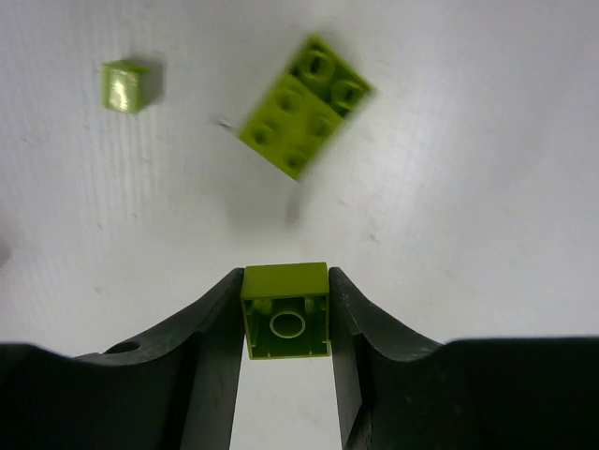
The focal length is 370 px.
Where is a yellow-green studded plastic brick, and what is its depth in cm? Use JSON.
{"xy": [122, 75], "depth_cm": 13.5}
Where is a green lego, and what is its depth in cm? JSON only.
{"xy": [285, 295], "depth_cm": 12.4}
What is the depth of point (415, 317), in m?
0.22
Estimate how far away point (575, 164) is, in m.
0.17
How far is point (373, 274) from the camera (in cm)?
20.1
